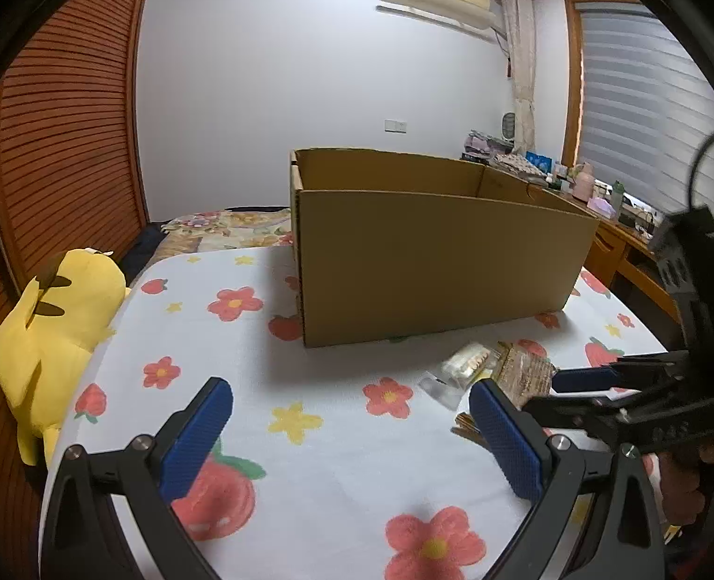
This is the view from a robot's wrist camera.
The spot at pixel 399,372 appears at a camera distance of 206 millimeters.
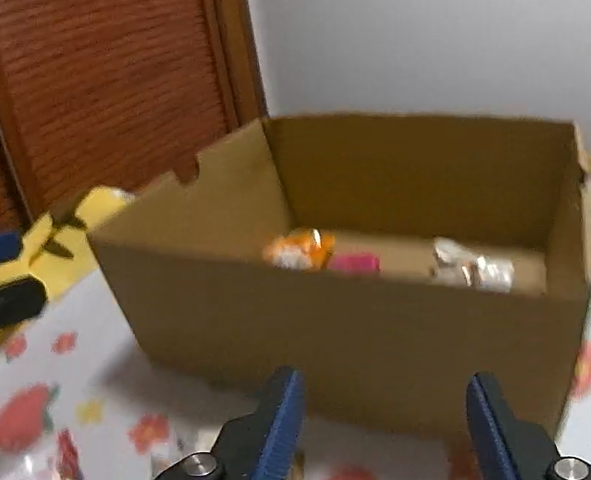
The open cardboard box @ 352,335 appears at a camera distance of 213 millimeters.
